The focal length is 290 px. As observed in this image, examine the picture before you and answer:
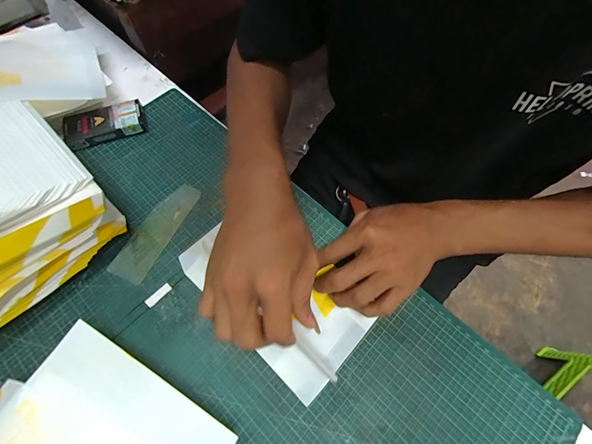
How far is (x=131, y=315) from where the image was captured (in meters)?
0.292

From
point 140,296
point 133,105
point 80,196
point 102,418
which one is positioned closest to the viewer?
point 102,418

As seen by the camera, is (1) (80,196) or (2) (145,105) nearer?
(1) (80,196)

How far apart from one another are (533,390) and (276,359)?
23.4cm

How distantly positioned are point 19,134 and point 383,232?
1.406ft

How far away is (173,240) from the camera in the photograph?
32.5 cm

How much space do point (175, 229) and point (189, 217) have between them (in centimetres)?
2.1

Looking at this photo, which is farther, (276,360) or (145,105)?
(145,105)

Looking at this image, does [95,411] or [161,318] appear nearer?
[95,411]

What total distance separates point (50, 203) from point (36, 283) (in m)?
0.085

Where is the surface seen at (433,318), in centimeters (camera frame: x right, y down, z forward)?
(13.8, 9.7, 28.9)

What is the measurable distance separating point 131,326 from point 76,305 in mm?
64

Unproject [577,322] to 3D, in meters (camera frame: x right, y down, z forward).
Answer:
(0.925, 0.329, 0.952)

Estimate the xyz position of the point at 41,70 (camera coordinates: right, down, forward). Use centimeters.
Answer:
(-32.8, -19.5, 37.4)

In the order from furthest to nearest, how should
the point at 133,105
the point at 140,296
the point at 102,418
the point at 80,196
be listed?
the point at 133,105
the point at 140,296
the point at 80,196
the point at 102,418

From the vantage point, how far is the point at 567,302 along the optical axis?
0.980 metres

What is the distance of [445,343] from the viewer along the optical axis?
0.280m

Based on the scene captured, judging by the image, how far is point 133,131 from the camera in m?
0.383

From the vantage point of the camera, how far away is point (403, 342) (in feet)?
0.921

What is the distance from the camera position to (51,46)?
0.413 metres

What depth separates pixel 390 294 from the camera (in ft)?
0.858

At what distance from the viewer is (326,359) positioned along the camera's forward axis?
0.273m

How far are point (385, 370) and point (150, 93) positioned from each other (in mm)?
465
